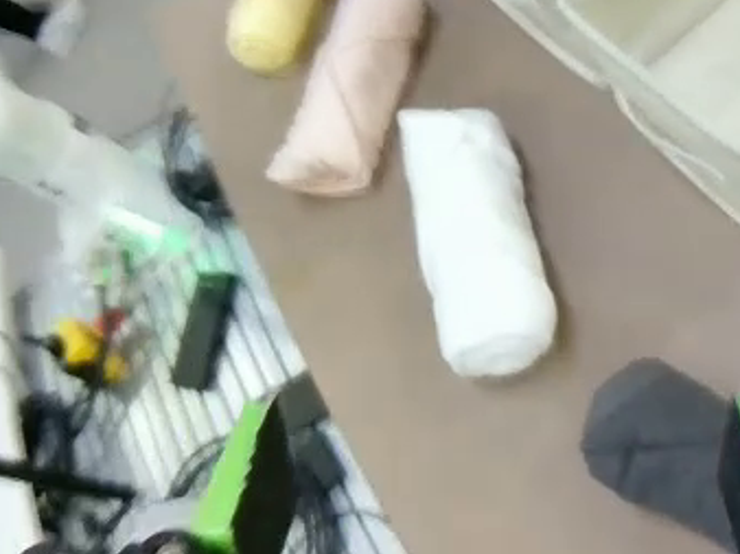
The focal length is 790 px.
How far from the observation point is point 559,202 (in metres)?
0.609

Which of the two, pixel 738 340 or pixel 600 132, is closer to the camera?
pixel 738 340

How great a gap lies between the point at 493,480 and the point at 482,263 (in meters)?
0.158

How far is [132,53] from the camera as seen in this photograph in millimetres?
2885

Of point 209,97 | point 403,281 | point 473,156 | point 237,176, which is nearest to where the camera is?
point 473,156

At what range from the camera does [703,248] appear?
1.737 ft

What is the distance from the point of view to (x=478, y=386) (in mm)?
593

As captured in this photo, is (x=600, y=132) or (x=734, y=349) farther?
(x=600, y=132)

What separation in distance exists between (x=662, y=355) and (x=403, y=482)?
0.217 metres

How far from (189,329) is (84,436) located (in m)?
0.239

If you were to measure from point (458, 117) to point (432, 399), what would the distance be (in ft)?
0.719

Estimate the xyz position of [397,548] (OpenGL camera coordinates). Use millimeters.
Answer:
(21, -264, -746)

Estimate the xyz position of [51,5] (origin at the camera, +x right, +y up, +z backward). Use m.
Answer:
(-1.453, 1.157, -3.221)

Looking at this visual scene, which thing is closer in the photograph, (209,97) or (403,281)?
(403,281)

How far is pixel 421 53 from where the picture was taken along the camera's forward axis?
75.4cm

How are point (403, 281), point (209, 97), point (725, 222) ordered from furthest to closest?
point (209, 97)
point (403, 281)
point (725, 222)

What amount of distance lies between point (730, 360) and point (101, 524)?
715 mm

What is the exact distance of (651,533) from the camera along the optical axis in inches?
19.05

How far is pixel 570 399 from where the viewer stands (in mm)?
549

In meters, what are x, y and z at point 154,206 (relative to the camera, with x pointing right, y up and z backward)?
(-0.298, 0.091, -1.069)

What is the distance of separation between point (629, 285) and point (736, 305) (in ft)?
0.266

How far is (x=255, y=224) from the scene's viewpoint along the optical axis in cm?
79.0

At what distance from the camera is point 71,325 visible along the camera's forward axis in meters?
1.027
